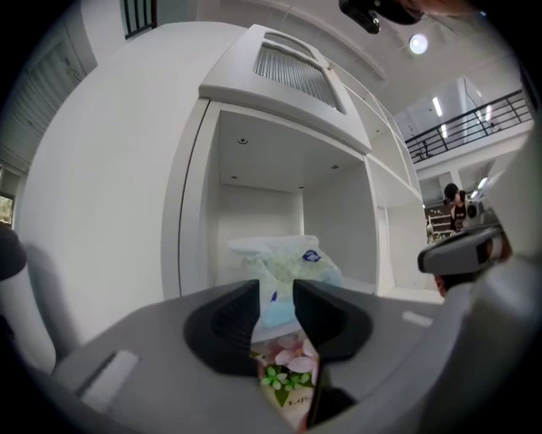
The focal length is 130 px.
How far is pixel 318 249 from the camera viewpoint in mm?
174

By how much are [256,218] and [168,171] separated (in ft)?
0.915

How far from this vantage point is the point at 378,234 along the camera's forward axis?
18.6 centimetres

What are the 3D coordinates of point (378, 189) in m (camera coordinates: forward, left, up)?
(0.379, -0.380, 0.098)

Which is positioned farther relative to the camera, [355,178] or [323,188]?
[323,188]

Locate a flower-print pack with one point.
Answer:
[287,366]

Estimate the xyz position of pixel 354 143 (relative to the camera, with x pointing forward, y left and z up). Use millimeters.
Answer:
(187, -146, 130)

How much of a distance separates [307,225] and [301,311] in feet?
1.015

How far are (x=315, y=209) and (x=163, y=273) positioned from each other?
1.132 feet

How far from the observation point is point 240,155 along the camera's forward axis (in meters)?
0.205

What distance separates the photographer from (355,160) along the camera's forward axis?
20.9 cm

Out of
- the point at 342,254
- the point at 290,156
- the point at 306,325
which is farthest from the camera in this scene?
the point at 342,254

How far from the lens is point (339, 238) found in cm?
26.4

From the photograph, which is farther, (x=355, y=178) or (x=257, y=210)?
(x=257, y=210)

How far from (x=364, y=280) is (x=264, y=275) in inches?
7.78

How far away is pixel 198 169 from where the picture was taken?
10.0 cm

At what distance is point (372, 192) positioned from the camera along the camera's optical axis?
197mm

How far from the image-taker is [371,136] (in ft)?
1.584
